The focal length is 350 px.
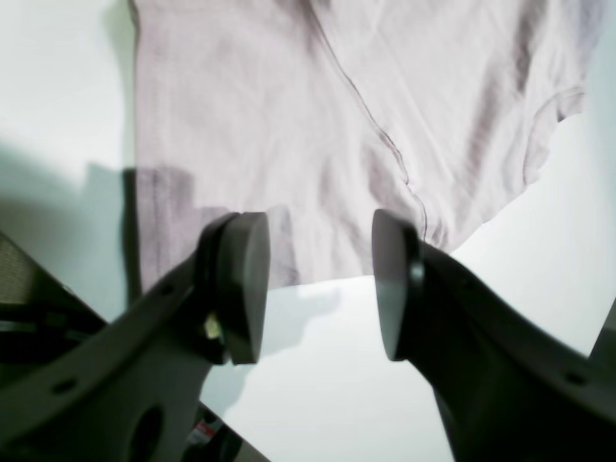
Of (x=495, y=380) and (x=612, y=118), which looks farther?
(x=612, y=118)

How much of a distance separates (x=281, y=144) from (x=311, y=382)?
0.448 feet

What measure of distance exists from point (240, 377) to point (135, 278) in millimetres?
73

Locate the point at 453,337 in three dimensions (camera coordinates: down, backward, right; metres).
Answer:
(0.022, -0.072, 0.030)

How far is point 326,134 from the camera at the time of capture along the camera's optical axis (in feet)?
0.642

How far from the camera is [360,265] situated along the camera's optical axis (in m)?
0.215

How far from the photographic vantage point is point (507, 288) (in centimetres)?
33.5

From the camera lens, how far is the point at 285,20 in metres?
0.179

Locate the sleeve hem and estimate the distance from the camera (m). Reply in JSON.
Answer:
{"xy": [317, 273], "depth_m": 0.200}

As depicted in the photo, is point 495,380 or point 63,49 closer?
point 495,380

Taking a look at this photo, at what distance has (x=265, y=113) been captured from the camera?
0.582 ft

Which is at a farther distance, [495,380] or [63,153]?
[63,153]

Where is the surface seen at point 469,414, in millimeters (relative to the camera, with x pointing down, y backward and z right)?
(36, -68, 32)

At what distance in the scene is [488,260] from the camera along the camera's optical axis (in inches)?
12.17

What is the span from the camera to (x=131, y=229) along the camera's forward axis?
15.4 centimetres

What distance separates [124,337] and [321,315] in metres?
0.149

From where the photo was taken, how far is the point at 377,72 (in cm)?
21.4

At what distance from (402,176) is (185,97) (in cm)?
13.5
